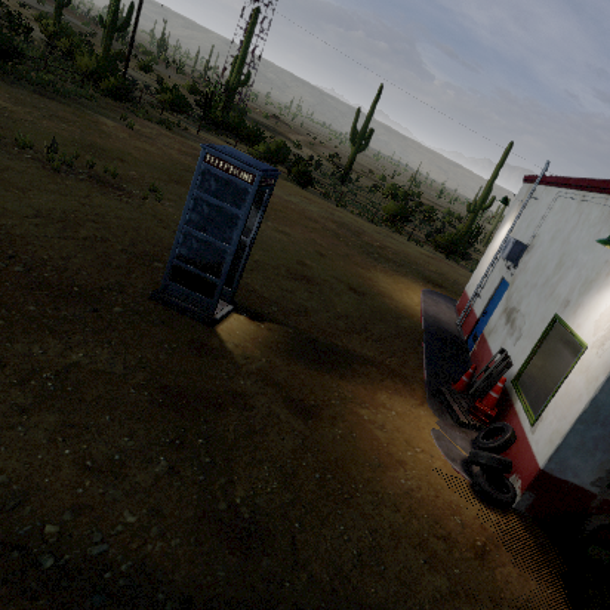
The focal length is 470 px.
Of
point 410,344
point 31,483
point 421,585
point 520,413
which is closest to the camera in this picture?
point 31,483

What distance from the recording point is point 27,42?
3375cm

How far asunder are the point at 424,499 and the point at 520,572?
4.75 ft

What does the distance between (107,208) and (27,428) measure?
7.90 meters

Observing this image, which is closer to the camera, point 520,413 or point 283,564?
point 283,564

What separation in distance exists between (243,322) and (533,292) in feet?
20.4

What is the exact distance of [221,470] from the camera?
17.5 ft

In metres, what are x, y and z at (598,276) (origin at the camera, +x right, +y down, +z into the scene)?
(4.87, -0.47, 7.33)

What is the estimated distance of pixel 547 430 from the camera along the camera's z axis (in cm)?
670

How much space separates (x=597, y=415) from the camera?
19.7 feet

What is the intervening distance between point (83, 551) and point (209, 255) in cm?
496

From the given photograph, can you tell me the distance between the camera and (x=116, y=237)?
408 inches

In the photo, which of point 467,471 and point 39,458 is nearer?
point 39,458

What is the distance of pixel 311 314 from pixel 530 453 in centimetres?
550

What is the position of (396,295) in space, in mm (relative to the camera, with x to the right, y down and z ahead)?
(3048, -275, 15304)

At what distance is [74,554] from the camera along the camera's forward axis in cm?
392

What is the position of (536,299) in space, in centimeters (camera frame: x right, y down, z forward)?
(492, -10, 951)

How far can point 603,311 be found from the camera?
263 inches

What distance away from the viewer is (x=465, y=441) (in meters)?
7.95

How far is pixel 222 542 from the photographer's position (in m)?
4.45

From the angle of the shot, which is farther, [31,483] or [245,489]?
[245,489]

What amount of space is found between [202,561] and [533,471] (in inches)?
193

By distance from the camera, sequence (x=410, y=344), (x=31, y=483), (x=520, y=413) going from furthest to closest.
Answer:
(x=410, y=344)
(x=520, y=413)
(x=31, y=483)
